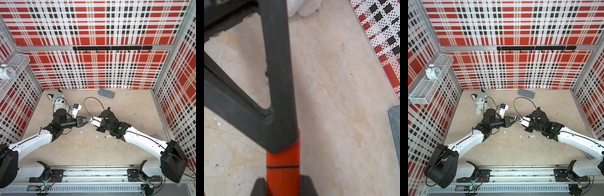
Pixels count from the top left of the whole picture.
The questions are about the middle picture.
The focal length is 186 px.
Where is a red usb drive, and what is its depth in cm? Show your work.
Location: (282, 161)
Endpoints: (267, 189), (299, 189)
Apparent span = 299 - 267 = 32 px
Actual span: about 1.6 cm
Distance from the camera = focal length * actual span / apparent span = 186 * 1.6 / 32 = 9.3 cm
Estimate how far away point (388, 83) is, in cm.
51.3
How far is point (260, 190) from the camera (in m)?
0.083
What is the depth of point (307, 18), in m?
0.457
